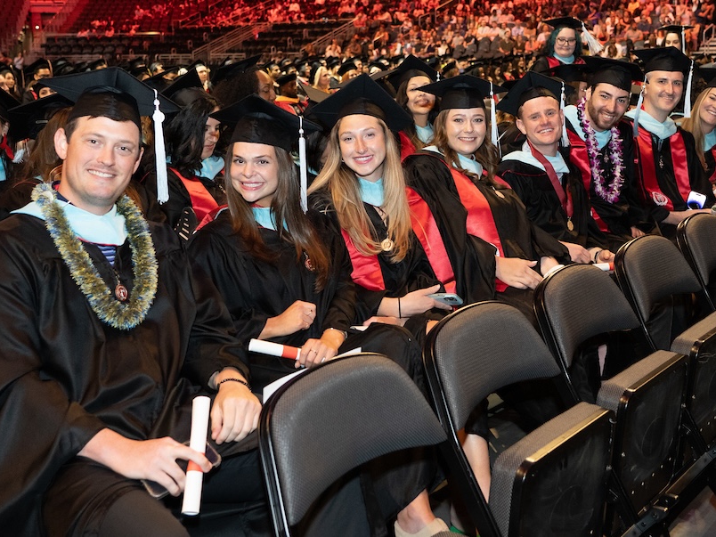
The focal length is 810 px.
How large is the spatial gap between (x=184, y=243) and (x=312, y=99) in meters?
1.49

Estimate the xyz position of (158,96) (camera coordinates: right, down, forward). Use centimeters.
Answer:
(-69, -59, 285)

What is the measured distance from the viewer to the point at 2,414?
202 centimetres

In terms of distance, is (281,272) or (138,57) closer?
(281,272)

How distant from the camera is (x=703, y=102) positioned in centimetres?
573

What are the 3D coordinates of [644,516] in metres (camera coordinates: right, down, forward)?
(0.79, 0.68, 2.19)

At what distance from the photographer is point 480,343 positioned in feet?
7.12

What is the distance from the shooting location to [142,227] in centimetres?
250

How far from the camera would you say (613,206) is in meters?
5.20

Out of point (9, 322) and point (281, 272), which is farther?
point (281, 272)

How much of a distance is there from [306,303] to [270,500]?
4.76 feet

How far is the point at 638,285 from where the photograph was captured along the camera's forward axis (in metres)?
2.82

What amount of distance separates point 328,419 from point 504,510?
0.48m

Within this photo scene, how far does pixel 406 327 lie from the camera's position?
331 cm

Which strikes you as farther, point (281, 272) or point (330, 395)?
point (281, 272)

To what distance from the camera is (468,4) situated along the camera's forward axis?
27.8 m

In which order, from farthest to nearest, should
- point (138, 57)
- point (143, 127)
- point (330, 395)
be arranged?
point (138, 57) → point (143, 127) → point (330, 395)

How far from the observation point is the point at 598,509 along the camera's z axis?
2130 millimetres

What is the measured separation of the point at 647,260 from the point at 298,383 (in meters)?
1.68

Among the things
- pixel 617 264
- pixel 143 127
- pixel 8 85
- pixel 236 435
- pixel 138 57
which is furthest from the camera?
pixel 138 57

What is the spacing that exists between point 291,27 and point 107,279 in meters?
28.8

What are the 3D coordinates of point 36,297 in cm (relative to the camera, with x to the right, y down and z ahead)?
(-85, 8, 221)

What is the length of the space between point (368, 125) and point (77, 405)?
1882mm
